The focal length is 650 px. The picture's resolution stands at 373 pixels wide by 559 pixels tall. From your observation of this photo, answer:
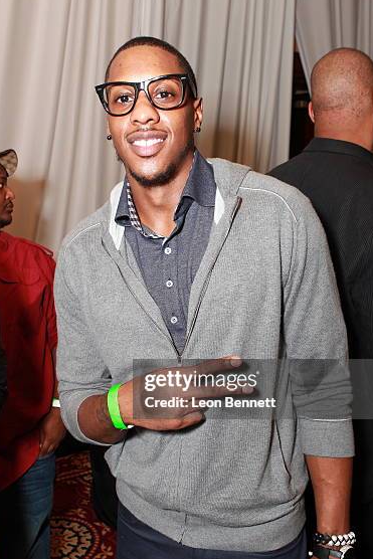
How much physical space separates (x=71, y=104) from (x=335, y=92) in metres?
1.29

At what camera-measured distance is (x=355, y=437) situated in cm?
163

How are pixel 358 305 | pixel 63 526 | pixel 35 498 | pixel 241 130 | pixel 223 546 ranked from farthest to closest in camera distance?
pixel 241 130 → pixel 63 526 → pixel 35 498 → pixel 358 305 → pixel 223 546

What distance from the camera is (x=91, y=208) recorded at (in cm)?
293

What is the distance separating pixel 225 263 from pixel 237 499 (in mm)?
417

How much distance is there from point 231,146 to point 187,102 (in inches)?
94.4

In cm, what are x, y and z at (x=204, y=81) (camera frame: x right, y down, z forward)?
(9, -102, 335)

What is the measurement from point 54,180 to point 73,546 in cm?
150

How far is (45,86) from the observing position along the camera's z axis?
269 cm

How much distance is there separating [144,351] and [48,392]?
2.85ft

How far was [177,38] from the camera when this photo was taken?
3208 mm

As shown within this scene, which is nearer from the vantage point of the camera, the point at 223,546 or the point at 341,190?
the point at 223,546

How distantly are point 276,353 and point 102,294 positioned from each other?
34 centimetres

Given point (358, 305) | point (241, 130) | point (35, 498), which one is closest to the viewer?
point (358, 305)

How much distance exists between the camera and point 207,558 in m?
1.17

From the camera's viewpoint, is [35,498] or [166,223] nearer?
[166,223]

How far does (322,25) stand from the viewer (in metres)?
3.90

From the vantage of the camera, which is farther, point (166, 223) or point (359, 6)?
point (359, 6)

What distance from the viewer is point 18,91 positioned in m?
2.63

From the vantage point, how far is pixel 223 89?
345cm

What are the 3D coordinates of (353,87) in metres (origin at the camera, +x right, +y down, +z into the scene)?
(0.50, -0.57, 1.93)

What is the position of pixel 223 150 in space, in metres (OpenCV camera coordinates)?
(0.20, -0.71, 3.56)

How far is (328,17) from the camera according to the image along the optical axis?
3.92 m
